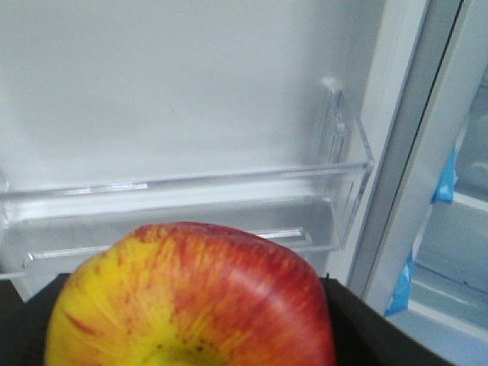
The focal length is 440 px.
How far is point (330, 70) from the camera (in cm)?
29.7
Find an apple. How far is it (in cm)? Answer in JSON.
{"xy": [191, 328], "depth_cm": 8.5}
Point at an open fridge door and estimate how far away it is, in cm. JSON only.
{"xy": [182, 86], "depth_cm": 29.2}
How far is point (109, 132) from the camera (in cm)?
31.5
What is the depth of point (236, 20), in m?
0.265
